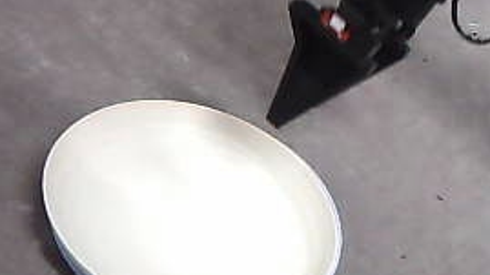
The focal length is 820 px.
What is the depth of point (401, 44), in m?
0.613
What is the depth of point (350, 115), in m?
0.726
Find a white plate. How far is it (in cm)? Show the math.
Location: (186, 215)
Edges: (46, 165), (333, 273)
Size in pixels = sqrt((333 - 46)^2 + (273 - 165)^2) = 307 px
Actual size: about 20.4 cm
Depth = focal length * actual size / size in pixels = 820 * 20.4 / 307 = 54.5 cm
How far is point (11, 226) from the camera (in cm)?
54.4
